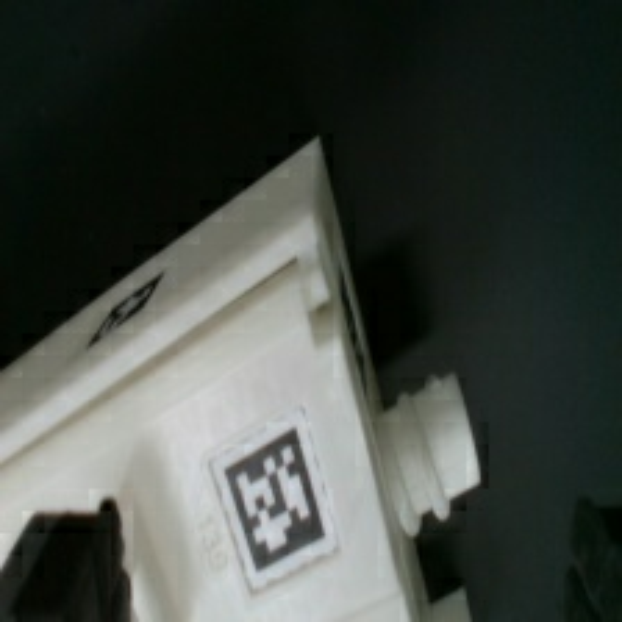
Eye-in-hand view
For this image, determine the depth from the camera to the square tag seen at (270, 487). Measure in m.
0.112
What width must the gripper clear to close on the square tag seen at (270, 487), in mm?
25
